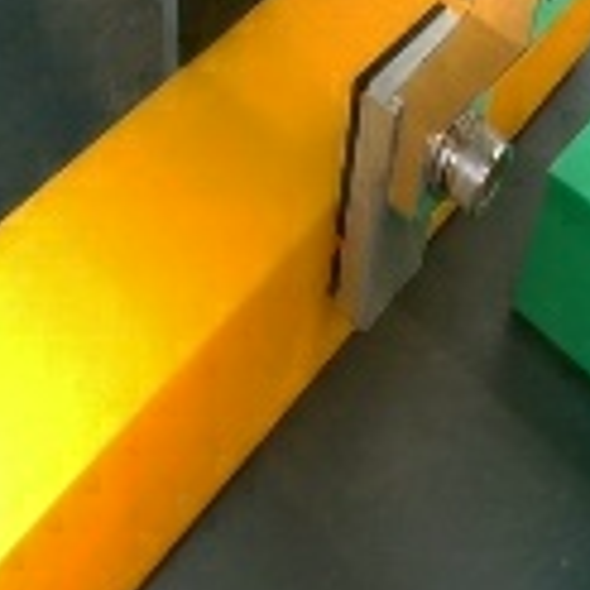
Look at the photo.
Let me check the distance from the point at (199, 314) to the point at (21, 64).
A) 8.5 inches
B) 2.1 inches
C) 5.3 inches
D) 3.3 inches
D)
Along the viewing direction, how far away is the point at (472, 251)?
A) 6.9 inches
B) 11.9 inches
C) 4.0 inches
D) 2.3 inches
A)
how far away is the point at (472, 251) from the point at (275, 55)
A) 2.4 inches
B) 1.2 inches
A)
